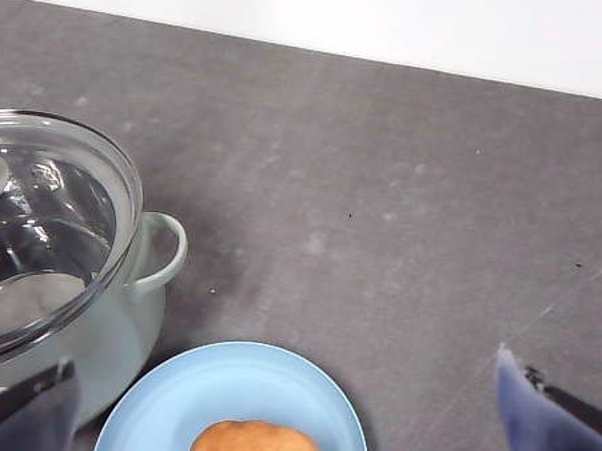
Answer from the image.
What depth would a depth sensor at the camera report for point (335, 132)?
718 millimetres.
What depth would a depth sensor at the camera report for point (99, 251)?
521 millimetres.
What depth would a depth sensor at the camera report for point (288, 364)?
487 millimetres.
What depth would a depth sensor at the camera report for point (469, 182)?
660 millimetres.
